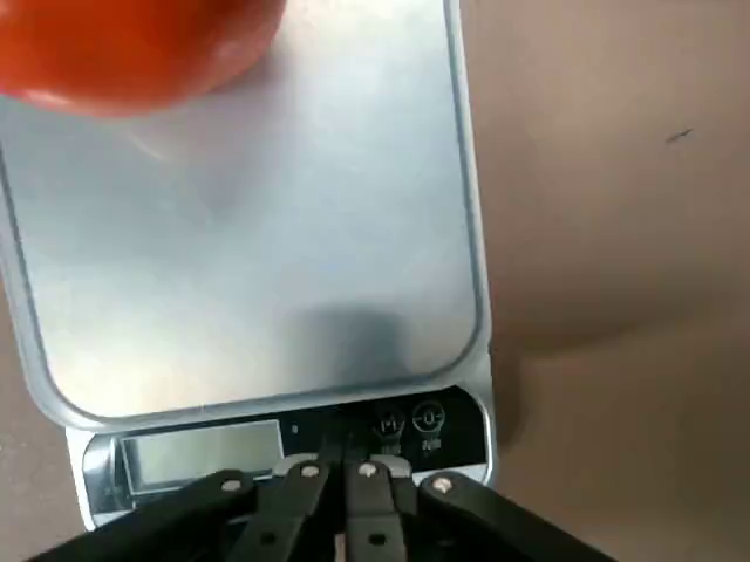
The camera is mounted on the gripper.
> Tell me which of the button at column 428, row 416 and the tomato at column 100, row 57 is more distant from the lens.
button
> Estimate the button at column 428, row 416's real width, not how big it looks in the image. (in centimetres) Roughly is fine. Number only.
1
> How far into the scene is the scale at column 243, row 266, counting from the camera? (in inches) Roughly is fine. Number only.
5
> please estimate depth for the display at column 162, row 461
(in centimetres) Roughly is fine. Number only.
16
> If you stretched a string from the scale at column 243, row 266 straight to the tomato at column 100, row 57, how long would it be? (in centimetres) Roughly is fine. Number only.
7
